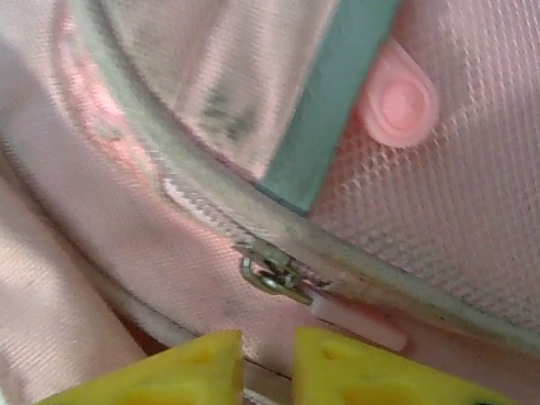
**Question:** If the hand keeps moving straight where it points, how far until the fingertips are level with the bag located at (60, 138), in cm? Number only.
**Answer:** 2.9

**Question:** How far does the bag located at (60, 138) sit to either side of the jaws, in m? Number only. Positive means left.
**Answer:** 0.043

